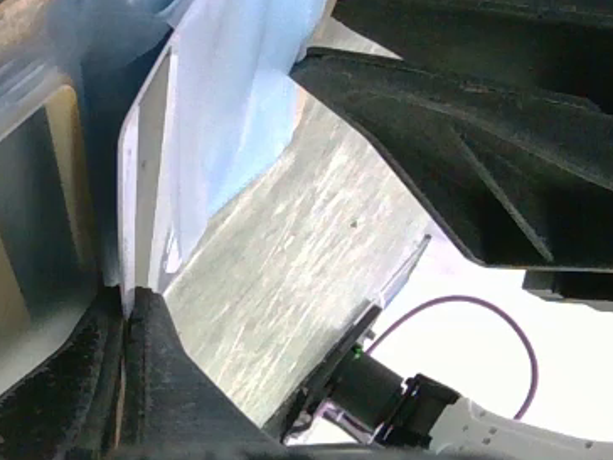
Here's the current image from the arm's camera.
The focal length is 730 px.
Query: If I drew a straight line from the credit card at <147, 172> to the point at <521, 248>, how long would it be (cm)? Reply in plain English.
Result: The distance from the credit card at <147, 172> to the point at <521, 248> is 11.3 centimetres.
Query: How far does the credit card at <147, 172> lie from the point of view of this shot (cm)? Reply in plain English.
Result: Looking through the camera, the credit card at <147, 172> is about 12.6 centimetres away.
Query: For this image, is the point at <184, 155> less than 10 centimetres away from the camera?
Result: no
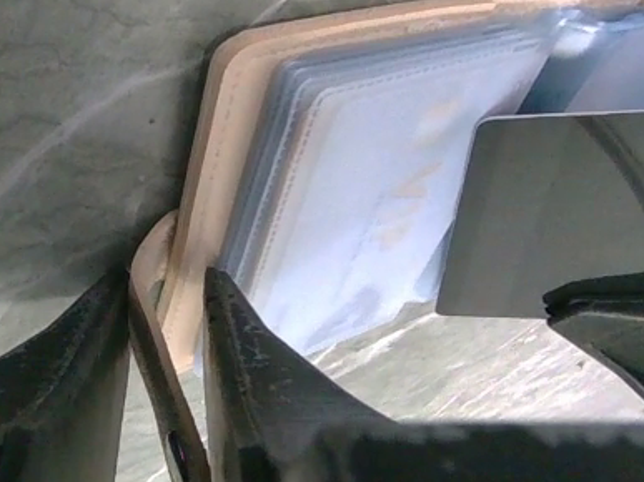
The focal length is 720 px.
Query: If I drew a straight line from the point at <155, 211> to the open card holder at <217, 143>, how long would it be (cm)? Reply in plain English.
Result: The distance from the point at <155, 211> to the open card holder at <217, 143> is 2.4 centimetres.
Query: How far does the open card holder at <217, 143> lie from the point of view of this shot (cm)? Reply in plain English.
Result: Looking through the camera, the open card holder at <217, 143> is about 12.0 centimetres away.
Query: For this image, is the point at <589, 469> less than 7.4 centimetres away from the camera?
Result: yes
